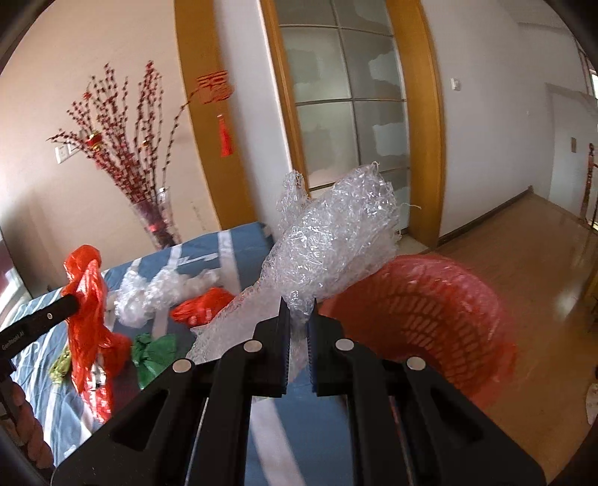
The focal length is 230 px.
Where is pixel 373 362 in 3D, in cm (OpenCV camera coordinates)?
(2.5, 4.0, 6.6)

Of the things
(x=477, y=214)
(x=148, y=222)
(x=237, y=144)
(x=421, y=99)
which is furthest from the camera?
(x=477, y=214)

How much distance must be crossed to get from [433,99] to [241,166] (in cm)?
118.3

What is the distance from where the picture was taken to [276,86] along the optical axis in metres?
0.762

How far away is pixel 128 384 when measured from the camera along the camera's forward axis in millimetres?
198

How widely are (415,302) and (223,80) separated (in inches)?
21.67

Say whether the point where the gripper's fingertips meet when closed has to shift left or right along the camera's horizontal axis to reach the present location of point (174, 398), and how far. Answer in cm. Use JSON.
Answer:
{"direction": "left", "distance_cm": 3.7}

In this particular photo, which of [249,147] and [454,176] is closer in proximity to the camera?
[249,147]

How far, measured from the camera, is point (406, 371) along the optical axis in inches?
2.38

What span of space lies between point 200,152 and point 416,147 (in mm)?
1339

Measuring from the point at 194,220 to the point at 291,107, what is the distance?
23.95 inches

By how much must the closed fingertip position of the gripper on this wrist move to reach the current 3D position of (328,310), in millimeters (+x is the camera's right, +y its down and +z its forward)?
(40, 53, 170)

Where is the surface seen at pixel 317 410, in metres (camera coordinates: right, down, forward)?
(0.018, 0.157, 0.175)

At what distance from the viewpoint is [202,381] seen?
64 millimetres

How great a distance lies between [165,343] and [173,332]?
0.032 m

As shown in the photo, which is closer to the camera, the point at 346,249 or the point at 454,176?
the point at 346,249

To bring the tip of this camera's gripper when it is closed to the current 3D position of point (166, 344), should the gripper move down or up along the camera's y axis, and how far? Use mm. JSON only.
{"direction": "down", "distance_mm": 99}

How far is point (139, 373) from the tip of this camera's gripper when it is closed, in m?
0.236

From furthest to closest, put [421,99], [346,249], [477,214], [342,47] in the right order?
[477,214] > [421,99] > [342,47] > [346,249]

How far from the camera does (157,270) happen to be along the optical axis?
44.7 centimetres

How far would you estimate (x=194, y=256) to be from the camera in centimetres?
47.2

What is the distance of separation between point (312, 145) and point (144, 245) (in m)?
1.008

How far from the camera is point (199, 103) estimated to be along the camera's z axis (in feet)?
2.249

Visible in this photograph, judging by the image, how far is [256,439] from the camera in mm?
152

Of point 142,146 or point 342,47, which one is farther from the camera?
point 342,47

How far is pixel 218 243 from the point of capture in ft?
1.656

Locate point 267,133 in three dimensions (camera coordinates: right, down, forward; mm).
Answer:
(-122, -438, 845)
